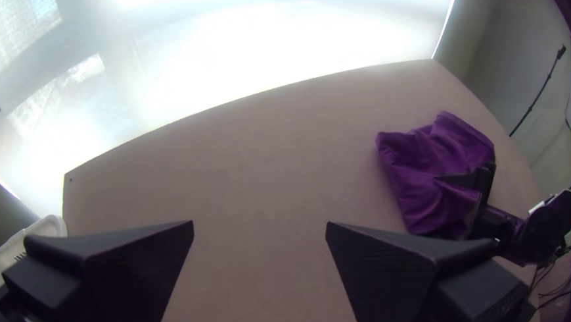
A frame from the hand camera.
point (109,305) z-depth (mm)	38
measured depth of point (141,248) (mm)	58
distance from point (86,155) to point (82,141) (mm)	47
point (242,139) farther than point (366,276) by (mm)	304
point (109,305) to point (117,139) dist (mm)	572
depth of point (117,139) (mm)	460
